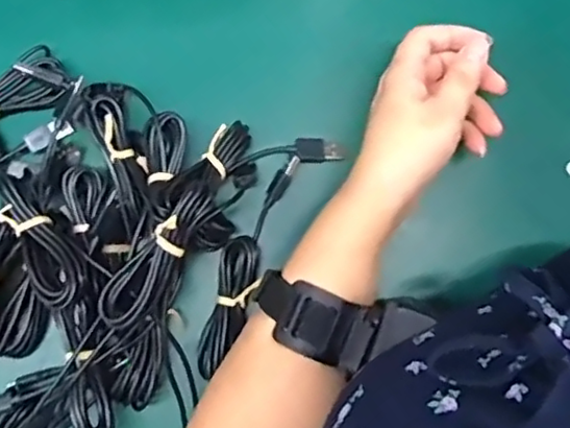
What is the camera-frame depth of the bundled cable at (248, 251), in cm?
40.2
